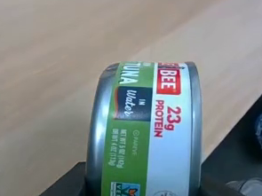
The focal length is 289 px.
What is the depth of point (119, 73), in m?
0.096
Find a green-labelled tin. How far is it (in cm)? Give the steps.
Position in the image: (148, 161)
Edge pixels: (86, 160), (199, 168)
Size in the image = √((199 - 86)² + (168 - 160)²) = 113 px
Physical size ≈ 3.3 cm
Depth = focal length · physical size / size in the image = 289 · 3.3 / 113 = 8.4 cm
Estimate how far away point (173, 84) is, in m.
0.090
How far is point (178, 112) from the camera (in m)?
0.084
